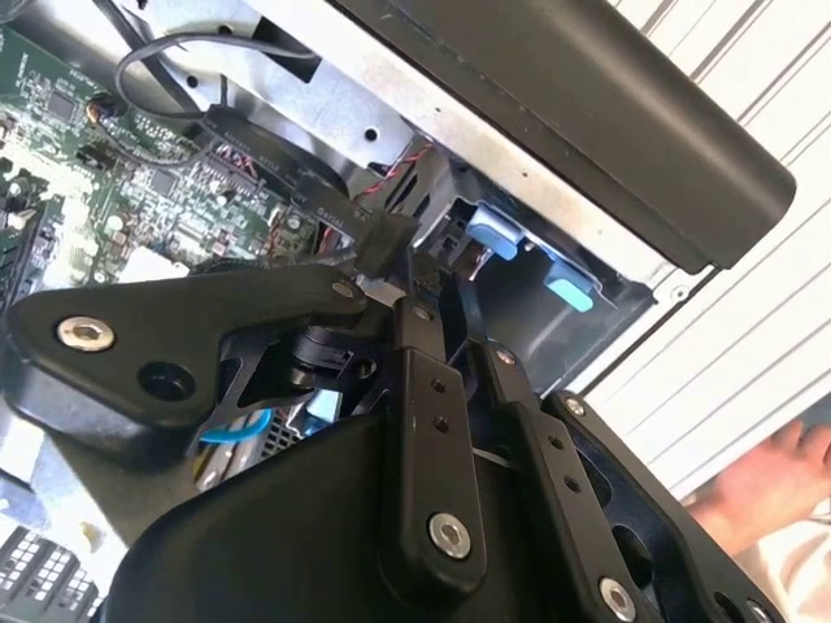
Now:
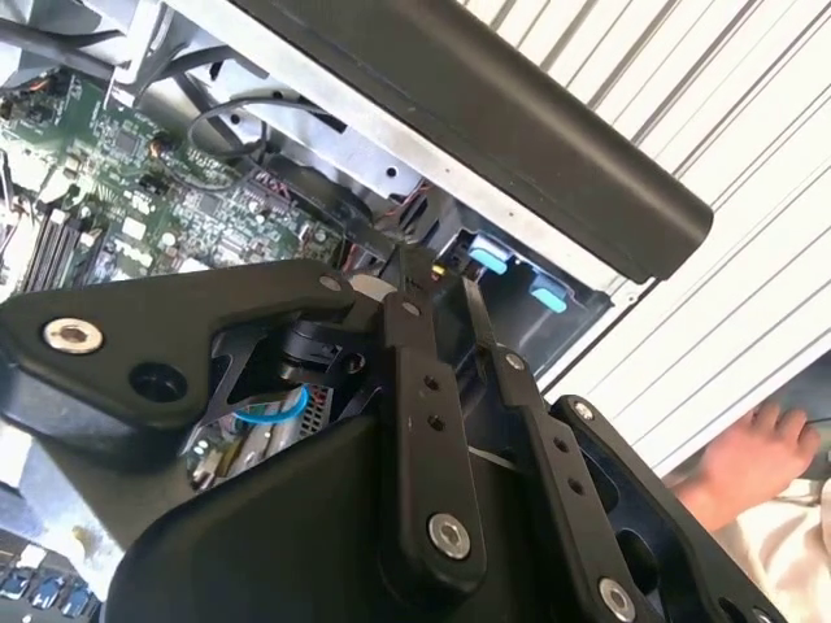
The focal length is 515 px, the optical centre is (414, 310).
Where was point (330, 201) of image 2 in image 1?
[303, 178]
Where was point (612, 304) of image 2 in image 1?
[654, 300]
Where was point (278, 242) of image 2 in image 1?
[245, 229]
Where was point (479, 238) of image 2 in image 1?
[481, 211]
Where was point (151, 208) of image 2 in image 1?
[94, 186]
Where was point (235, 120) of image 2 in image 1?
[192, 82]
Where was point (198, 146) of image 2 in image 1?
[147, 112]
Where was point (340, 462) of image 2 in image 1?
on the gripper
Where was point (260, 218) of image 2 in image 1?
[222, 200]
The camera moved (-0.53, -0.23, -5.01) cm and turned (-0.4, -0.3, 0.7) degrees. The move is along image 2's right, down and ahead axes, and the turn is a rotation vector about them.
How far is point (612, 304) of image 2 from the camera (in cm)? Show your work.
Match in image 1: (654, 300)
Lens distortion: small
Without the rotation = (654, 300) rotated by (0.4, 0.3, -0.7) degrees = (657, 293)
Shift in x = 657 - 612 = 45 px
Pixels from centre = 657 - 414 = 243 px
Depth = (focal length * move right - pixels from centre * move ahead) / shift = (515 * (-0.53) - 243 * (-5.01)) / 45 = (-272.95 - (-1217.43)) / 45 = 944.48 / 45 = 21.0 cm
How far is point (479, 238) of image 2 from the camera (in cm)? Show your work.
Match in image 1: (481, 211)
Lens distortion: small
Without the rotation = (481, 211) rotated by (0.4, 0.3, -0.7) degrees = (483, 206)
Shift in y = 206 - 238 = -32 px
Pixels from centre = 206 - 310 = -104 px
Depth = (focal length * move down - pixels from centre * move ahead) / shift = (515 * (-0.23) - (-104) * (-5.01)) / (-32) = (-118.45 - 521.04) / (-32) = -639.49 / (-32) = 20.0 cm
